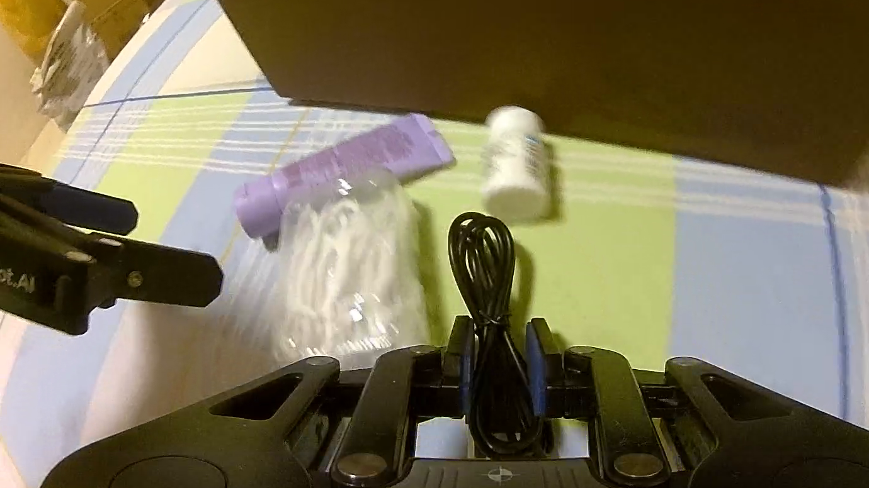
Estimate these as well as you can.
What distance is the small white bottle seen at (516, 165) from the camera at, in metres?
0.190 metres
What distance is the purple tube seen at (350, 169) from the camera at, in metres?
0.217 metres
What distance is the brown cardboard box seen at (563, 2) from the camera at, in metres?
0.158 metres
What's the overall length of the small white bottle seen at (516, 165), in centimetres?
5.3 centimetres
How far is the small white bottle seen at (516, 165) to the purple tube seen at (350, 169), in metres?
0.083 metres
